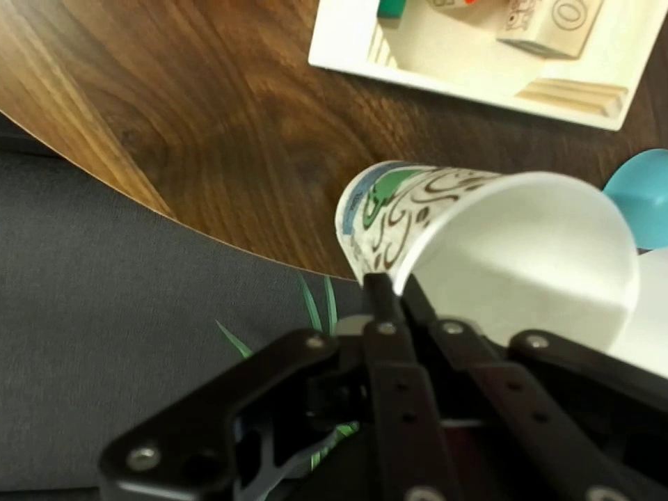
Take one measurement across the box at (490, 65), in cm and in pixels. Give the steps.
Real size: about 14.7 cm
Edge pixels: (313, 65), (645, 65)
Size in the image = 645 - 313 = 332 px
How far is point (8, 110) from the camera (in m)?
0.22
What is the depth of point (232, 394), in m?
0.10
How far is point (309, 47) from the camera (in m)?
0.24
